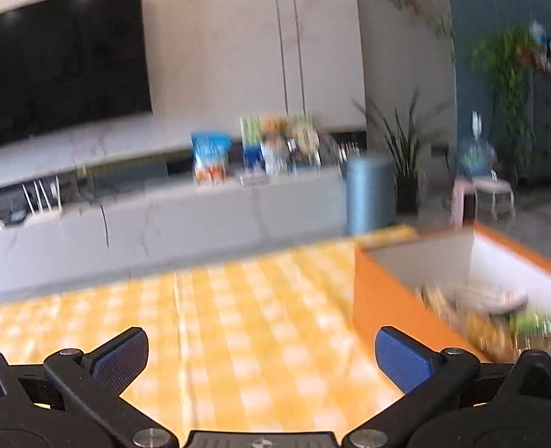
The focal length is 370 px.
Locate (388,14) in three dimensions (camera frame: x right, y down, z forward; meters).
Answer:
(0.680, -1.259, 1.905)

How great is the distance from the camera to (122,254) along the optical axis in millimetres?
1532

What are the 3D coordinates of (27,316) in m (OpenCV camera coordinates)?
(-0.424, 0.154, 0.523)

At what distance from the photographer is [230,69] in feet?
5.64

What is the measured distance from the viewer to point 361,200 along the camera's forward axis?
65.59 inches

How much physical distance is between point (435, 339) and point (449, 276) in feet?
0.73

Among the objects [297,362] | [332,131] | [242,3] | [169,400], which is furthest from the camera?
[332,131]

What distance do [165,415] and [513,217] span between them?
2264mm

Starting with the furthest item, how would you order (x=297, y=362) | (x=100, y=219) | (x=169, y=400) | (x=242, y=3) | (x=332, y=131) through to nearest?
(x=332, y=131) → (x=242, y=3) → (x=100, y=219) → (x=297, y=362) → (x=169, y=400)

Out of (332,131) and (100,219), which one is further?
(332,131)

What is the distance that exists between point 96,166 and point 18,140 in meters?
0.42

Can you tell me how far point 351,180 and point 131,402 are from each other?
1.46 m

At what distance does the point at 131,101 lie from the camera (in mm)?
1522

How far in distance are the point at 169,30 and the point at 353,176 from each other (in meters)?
1.12

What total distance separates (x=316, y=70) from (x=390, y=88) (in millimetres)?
498

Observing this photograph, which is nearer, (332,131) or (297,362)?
(297,362)

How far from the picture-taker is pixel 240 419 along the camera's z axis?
0.33 metres

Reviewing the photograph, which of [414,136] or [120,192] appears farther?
[414,136]

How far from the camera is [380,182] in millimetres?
1627

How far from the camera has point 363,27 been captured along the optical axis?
188.7cm

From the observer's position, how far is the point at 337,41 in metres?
1.85

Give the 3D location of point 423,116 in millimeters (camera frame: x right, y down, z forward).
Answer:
(932, -685, 2159)

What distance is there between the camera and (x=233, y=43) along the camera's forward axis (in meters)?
1.69
